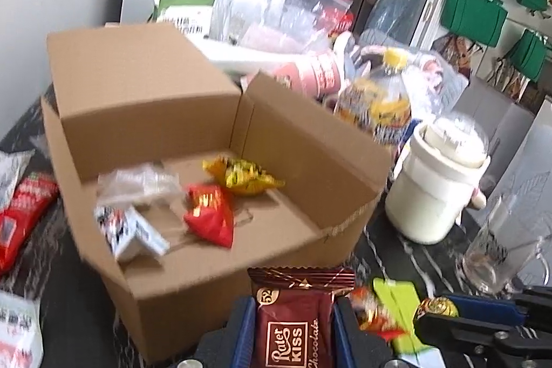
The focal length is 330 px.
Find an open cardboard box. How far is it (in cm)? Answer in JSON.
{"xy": [162, 109], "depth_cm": 34.4}
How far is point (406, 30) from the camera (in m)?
1.79
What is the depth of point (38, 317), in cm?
19.7
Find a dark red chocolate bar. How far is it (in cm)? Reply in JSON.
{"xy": [294, 343], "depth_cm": 10.8}
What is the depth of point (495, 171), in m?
1.83
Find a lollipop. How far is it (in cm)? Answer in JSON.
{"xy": [435, 306], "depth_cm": 17.0}
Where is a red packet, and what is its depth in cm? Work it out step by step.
Location: (210, 219)
Opposite edges: (187, 209), (234, 218)
Size in pixels = √((234 - 187)² + (218 - 209)²) = 48 px
True size ≈ 4.8 cm
Depth = focal length · true size / size in pixels = 330 · 4.8 / 48 = 33.0 cm
